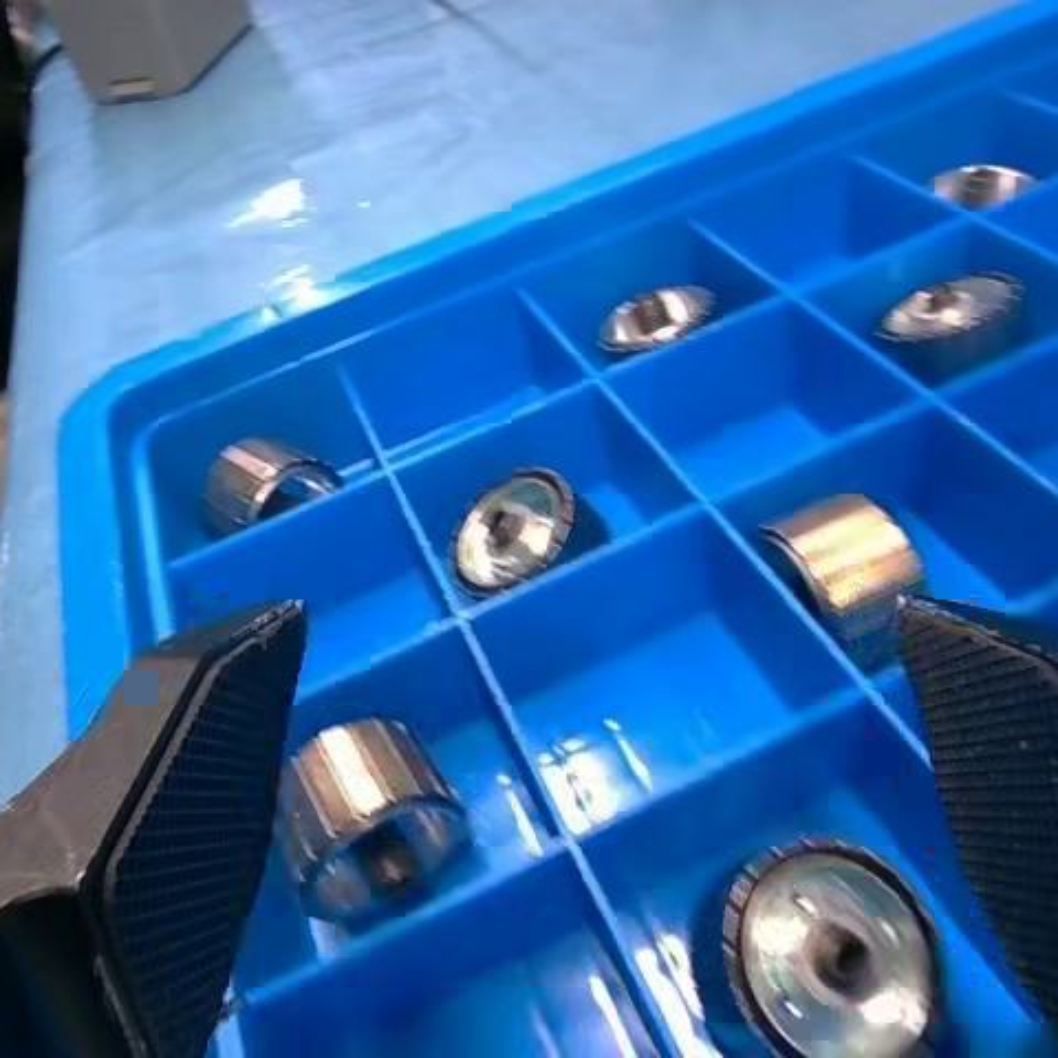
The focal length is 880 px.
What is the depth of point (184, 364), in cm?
22.3
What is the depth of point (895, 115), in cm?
26.1
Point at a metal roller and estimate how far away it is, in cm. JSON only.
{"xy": [371, 821], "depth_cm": 15.1}
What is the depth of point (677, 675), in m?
0.193
